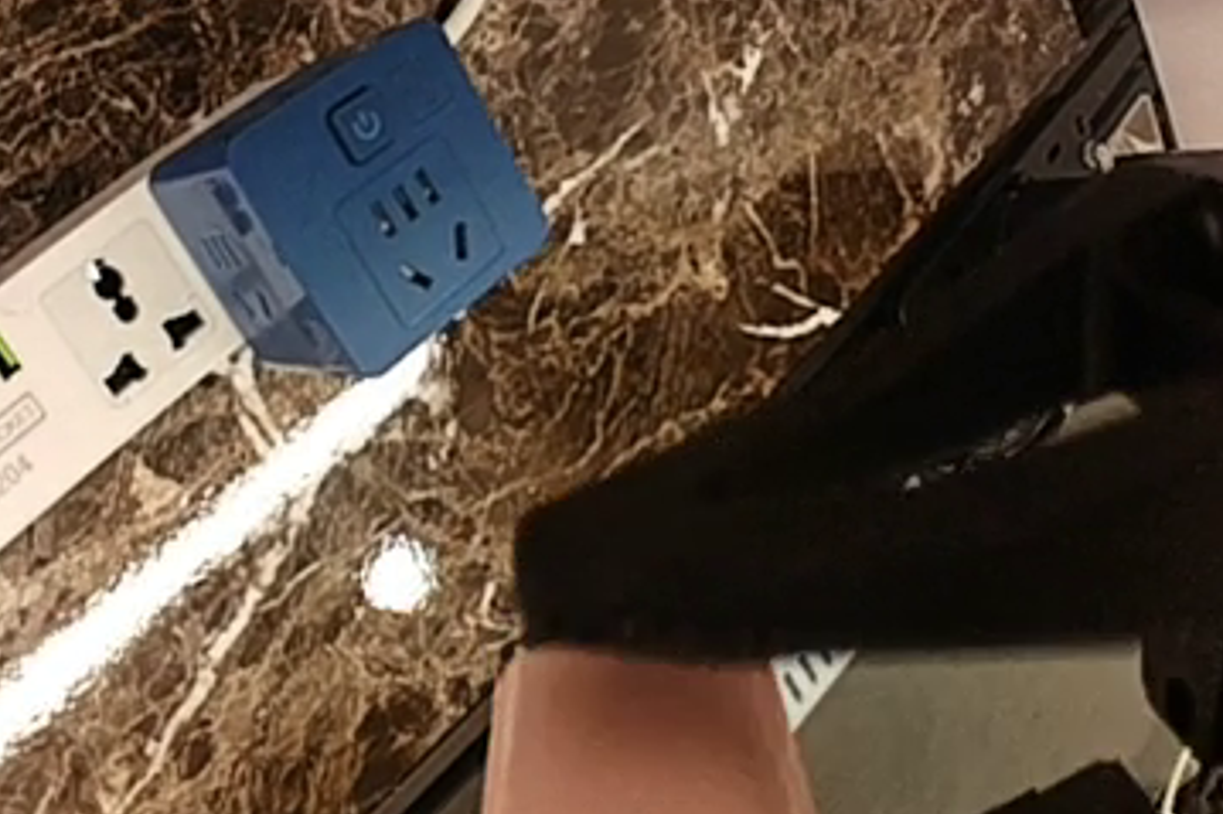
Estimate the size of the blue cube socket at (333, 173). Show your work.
Physical size ≈ 6.2 cm
Edge pixels: (277, 88), (439, 332)
Apparent size = √((439 − 277)² + (332 − 88)²) = 293 px
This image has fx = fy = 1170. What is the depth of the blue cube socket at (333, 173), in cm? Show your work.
Distance from the camera = focal length × physical size / apparent size = 1170 × 6.2 / 293 = 24.8 cm
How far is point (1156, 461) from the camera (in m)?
0.071
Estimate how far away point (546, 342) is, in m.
0.380
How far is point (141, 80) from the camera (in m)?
0.290
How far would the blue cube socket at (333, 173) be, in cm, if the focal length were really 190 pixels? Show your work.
Distance from the camera = focal length × physical size / apparent size = 190 × 6.2 / 293 = 4.0 cm
